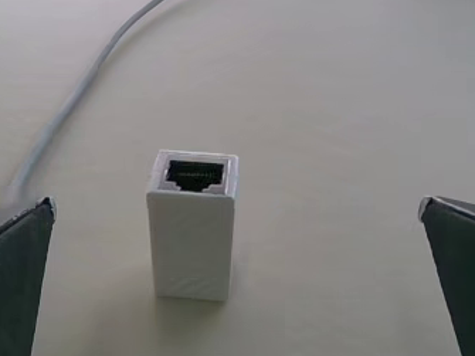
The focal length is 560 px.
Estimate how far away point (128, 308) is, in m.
0.134
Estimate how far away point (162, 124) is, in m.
0.196
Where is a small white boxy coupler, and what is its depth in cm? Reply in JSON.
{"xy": [194, 221], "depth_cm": 12.5}
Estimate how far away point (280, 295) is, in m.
0.137
